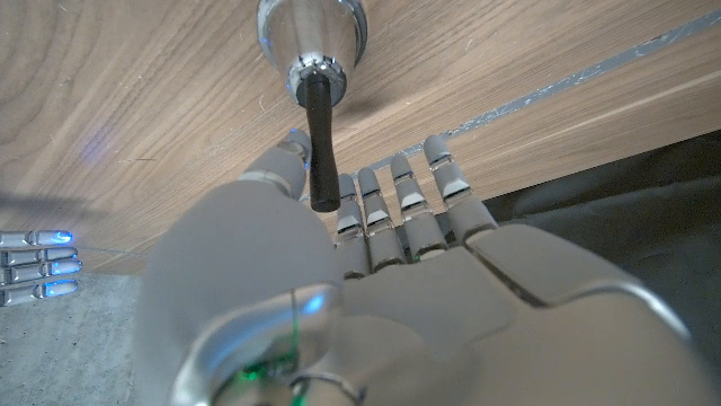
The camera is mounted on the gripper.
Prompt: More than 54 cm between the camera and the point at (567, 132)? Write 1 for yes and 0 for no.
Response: 0

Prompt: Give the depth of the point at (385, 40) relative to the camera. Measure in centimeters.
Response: Around 18.9 cm.

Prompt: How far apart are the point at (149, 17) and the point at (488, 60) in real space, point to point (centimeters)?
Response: I get 25.2 cm.

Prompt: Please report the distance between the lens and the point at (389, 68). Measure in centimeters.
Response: It's 21.2 cm away.

